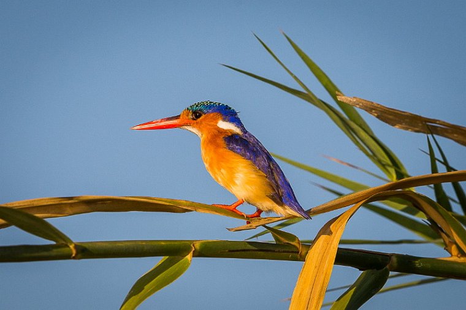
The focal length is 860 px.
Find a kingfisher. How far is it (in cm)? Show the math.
Location: (235, 158)
Edge pixels: (183, 111), (308, 219)
Apparent size = sqrt((308 - 183)**2 + (219 - 111)**2) = 165 px
True size ~ 9.8 cm
Distance from the camera = focal length * true size / apparent size = 860 * 9.8 / 165 = 51.1 cm
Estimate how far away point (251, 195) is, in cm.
48.6
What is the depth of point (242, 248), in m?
0.34
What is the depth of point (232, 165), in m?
0.51
